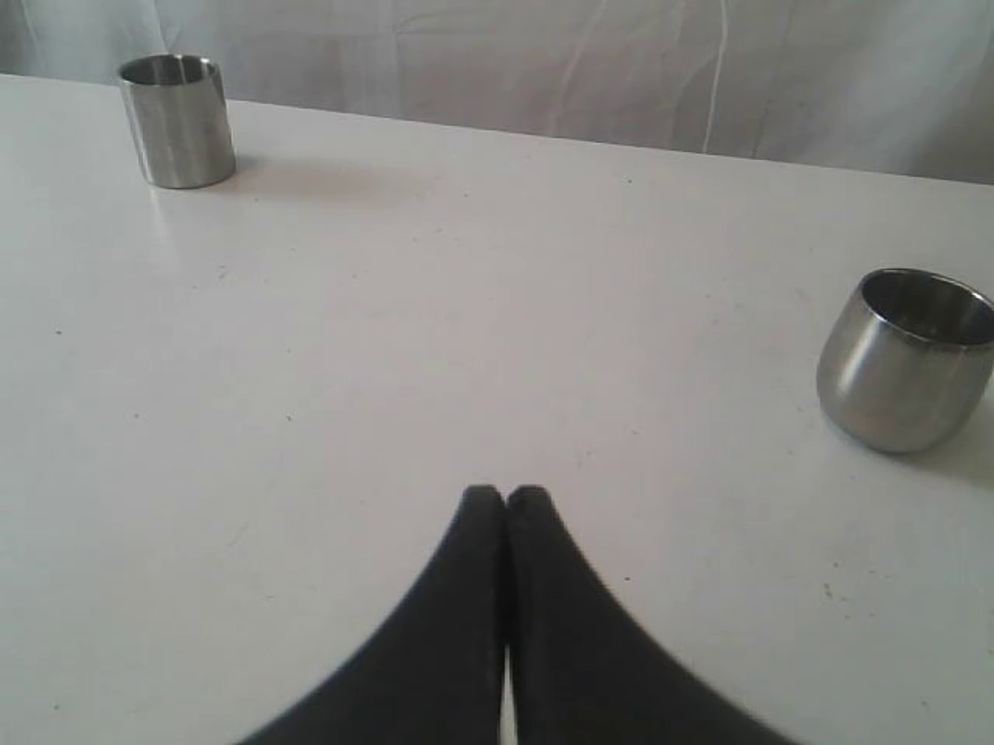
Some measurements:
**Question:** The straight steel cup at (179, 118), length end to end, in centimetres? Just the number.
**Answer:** 11.0

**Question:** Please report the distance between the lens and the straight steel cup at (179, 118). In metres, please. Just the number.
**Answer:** 0.568

